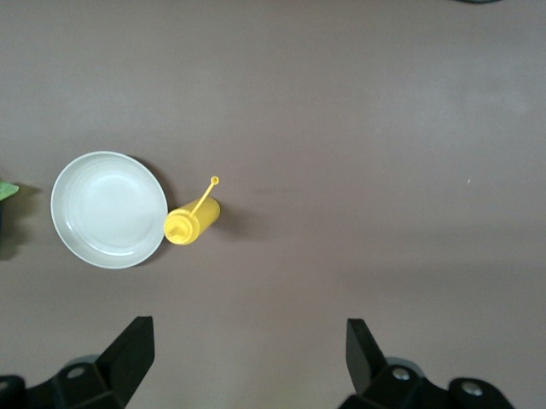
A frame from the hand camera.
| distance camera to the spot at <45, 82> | 53.6 centimeters. |
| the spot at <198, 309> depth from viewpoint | 59.1 centimeters. |
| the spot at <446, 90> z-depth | 51.7 centimeters. |
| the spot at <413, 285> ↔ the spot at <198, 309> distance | 38.1 centimeters. |
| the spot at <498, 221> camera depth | 54.8 centimeters. |
